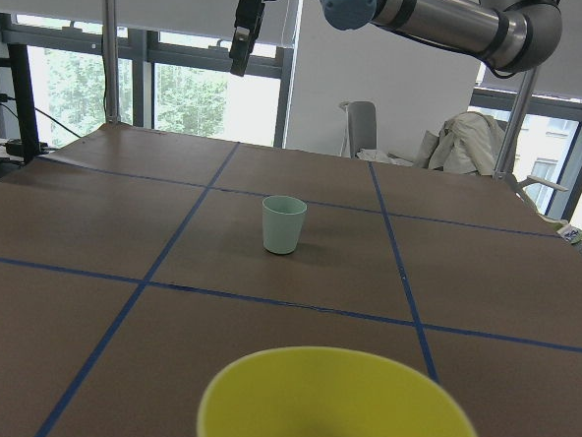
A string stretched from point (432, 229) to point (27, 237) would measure 77 cm.
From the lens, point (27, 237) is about 72 cm away.
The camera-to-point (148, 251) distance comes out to 74 cm.
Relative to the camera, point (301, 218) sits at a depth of 77 cm.
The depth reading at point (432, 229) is 99 cm.
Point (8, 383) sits 46 cm from the camera.
